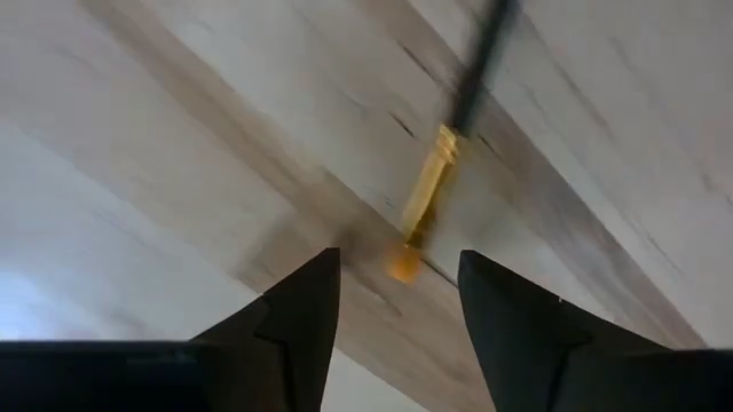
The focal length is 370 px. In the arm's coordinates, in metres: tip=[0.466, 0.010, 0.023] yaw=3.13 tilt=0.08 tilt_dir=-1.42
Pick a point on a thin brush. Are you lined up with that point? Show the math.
Thin brush: at (430, 189)
Where the gripper would land: (401, 263)
Error right in the image ≈ 0.009 m
Error up in the image ≈ 0.024 m
Image right, in the arm's axes = (cos(yaw), sin(yaw)) = (cos(3.13), sin(3.13)) = (-1.000, 0.012)
Image up, in the arm's axes = (-sin(yaw), cos(yaw)) = (-0.012, -1.000)
Move = error right · image right + error up · image up = 0.009 · (-1.000, 0.012) + 0.024 · (-0.012, -1.000) = (-0.009, -0.024) m
New position = tip + move = (0.466, 0.010) + (-0.009, -0.024) = (0.457, -0.014) m
Distance to move = √((-0.009)² + (-0.024)²) = 0.026 m
Lined up (within 0.02 m)? 0.026 ≥ 0.02, so no
